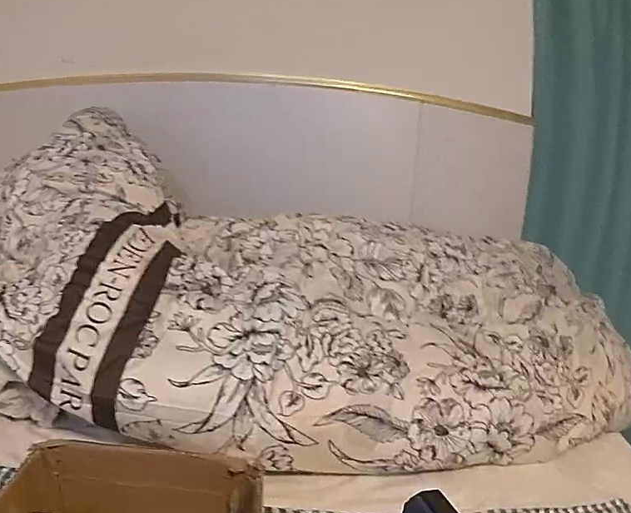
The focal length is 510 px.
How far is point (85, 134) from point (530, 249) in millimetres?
989

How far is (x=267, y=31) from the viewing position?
1291 millimetres

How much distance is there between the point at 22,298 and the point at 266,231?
46.6 centimetres

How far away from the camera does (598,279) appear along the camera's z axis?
1496mm

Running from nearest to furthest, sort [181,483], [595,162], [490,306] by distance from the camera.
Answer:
[181,483] < [490,306] < [595,162]

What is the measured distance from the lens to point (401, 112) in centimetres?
134.4

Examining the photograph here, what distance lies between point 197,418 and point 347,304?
311 mm

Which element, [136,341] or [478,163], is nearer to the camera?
[136,341]

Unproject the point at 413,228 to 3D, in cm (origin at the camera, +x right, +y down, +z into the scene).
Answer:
(21.2, -6.3, 109.8)

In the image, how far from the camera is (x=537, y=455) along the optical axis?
2.410ft

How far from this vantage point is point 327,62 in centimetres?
131.3

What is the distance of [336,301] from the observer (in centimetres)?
80.2

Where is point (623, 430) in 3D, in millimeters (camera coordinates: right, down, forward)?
(647, 301, 865)

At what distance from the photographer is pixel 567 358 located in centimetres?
82.8

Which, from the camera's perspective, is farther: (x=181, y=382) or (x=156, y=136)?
(x=156, y=136)

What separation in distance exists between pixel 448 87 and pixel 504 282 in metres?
0.631

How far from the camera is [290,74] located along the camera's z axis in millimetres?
1317

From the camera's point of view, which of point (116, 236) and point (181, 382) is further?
point (116, 236)

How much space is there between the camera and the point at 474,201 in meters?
1.396

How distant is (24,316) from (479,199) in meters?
1.185

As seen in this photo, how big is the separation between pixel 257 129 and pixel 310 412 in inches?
34.91

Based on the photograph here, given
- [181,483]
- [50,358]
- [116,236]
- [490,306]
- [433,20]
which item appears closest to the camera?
[181,483]

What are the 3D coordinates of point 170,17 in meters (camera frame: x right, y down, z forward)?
(-0.354, -0.674, 1.273)
